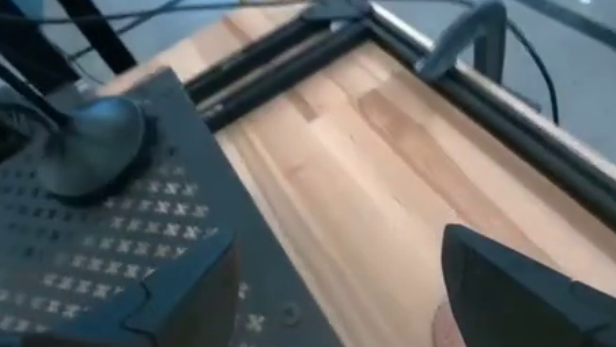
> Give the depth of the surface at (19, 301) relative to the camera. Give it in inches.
8.3 in
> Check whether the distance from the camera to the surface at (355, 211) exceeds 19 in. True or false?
false
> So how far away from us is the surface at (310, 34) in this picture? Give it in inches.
18.7 in
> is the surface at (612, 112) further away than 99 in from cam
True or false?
false
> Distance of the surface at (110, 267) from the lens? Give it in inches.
8.1 in
